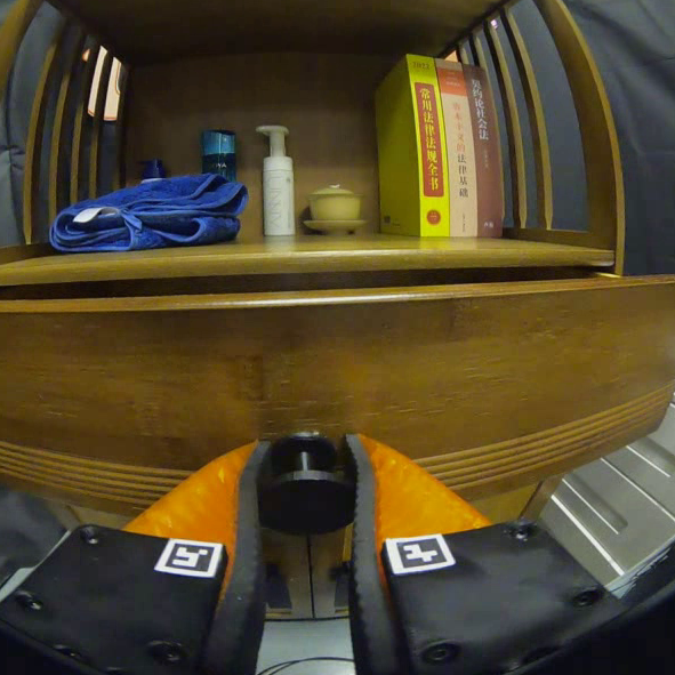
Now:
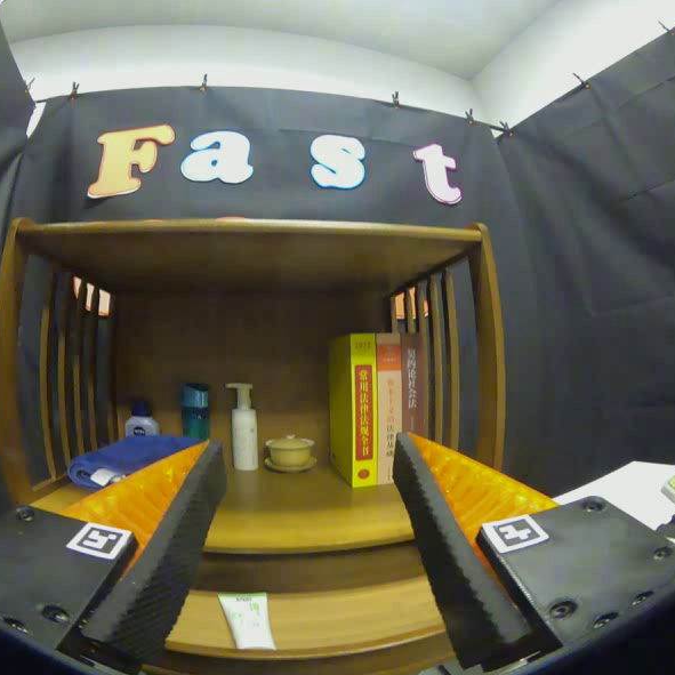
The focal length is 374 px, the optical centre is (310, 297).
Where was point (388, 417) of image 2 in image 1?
[458, 145]
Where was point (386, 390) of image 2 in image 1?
[453, 113]
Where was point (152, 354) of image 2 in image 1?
[170, 118]
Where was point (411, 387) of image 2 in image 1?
[480, 117]
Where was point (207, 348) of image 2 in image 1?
[234, 104]
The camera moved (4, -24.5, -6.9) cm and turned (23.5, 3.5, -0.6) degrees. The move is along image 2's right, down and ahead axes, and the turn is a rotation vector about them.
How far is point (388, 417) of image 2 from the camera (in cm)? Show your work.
In image 1: (458, 145)
Lens distortion: too large to triangulate
Depth ~ 53.2 cm
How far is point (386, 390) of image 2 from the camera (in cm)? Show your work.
In image 1: (453, 113)
Lens distortion: too large to triangulate
Depth ~ 54.2 cm
